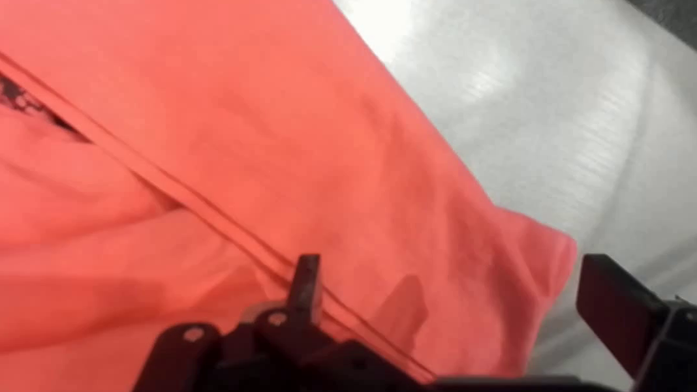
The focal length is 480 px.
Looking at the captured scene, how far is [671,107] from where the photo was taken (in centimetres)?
28.6

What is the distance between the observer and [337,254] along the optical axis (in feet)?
0.698

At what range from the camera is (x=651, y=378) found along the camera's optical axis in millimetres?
86

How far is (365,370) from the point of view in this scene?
89mm

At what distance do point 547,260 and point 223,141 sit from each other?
0.540 feet

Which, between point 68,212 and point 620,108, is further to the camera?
point 620,108

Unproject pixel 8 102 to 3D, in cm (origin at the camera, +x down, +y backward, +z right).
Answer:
(-3.5, -18.4, -12.8)

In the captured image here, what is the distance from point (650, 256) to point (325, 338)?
26.9cm

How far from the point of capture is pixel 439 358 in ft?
0.732

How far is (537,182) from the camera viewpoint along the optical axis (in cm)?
26.2

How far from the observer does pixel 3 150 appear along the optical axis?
0.184 metres

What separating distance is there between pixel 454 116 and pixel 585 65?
0.283ft

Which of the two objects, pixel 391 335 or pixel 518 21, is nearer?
pixel 391 335

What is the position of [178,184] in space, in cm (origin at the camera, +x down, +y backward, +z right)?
(-0.4, -19.7, -6.9)

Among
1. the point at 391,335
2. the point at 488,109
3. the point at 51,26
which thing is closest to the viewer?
the point at 51,26

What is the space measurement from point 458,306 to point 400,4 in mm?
147

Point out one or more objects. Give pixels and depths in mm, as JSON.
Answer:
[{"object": "sweatshirt", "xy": [229, 115], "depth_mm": 202}]

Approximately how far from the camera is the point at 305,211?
8.35 inches
